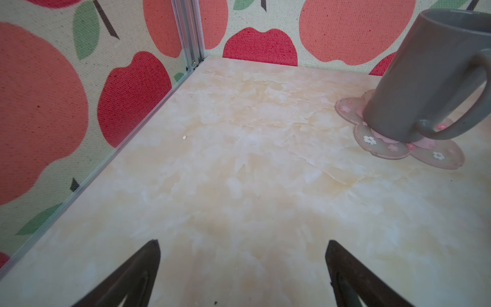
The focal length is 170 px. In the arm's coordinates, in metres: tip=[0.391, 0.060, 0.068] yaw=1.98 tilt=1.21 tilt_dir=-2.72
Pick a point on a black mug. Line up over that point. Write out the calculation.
Black mug: at (438, 68)
Spot straight below the gripper: (243, 272)
Gap right in the image ≈ 0.193 m
Gap up in the image ≈ 0.136 m
Image right, in the arm's axes = (cos(yaw), sin(yaw)) = (cos(1.98), sin(1.98)) = (-0.398, 0.917)
Image up, in the arm's axes = (-sin(yaw), cos(yaw)) = (-0.917, -0.398)
Move = gap right * image right + gap up * image up = 0.193 * (-0.398, 0.917) + 0.136 * (-0.917, -0.398) = (-0.202, 0.123) m
New position = tip + move = (0.391, 0.060) + (-0.202, 0.123) = (0.189, 0.183) m
Length of the move = sqrt((-0.202)^2 + 0.123^2) = 0.237 m
Lined up before the move (within 0.02 m)? 0.237 >= 0.02, so no
